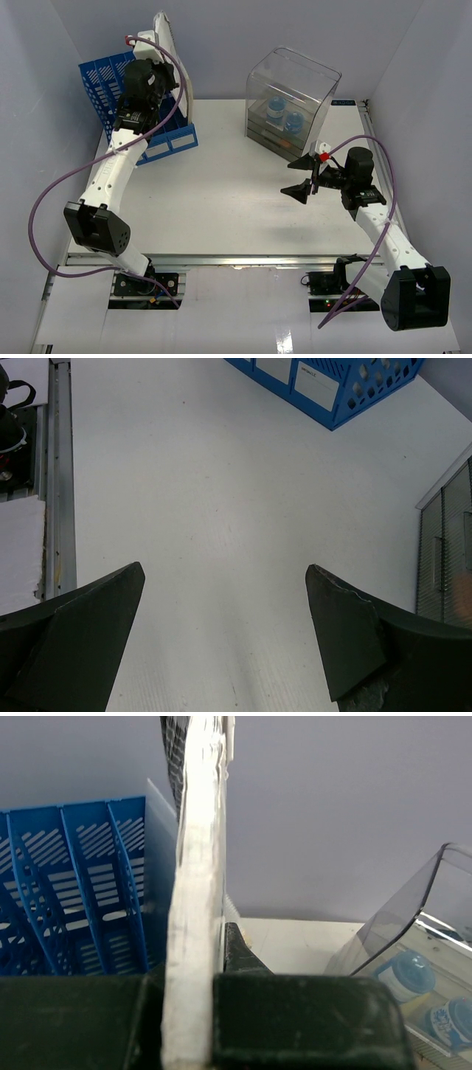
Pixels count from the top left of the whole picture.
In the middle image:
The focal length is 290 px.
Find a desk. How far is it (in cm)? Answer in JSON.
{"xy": [207, 469], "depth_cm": 46.4}
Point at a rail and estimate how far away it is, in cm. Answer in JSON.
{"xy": [59, 469], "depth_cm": 47.6}
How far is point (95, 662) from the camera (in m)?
0.10
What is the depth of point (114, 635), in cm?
11.6
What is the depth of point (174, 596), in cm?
35.5
